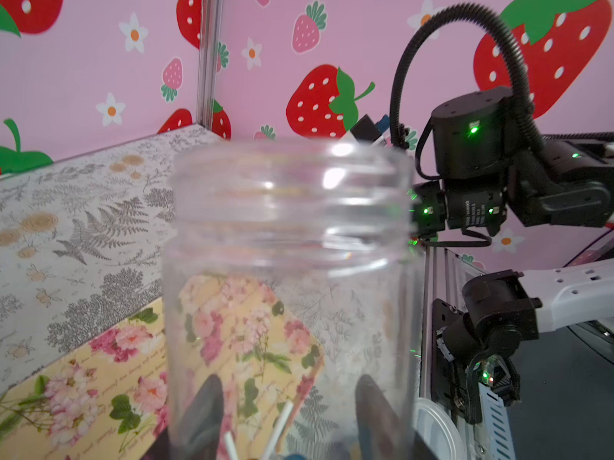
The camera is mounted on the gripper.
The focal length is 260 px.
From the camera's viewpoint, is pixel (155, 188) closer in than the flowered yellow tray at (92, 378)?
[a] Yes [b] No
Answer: b
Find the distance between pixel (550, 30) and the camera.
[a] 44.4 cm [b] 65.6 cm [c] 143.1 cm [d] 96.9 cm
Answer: a
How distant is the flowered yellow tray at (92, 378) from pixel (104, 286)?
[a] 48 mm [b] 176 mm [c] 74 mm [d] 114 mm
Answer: d
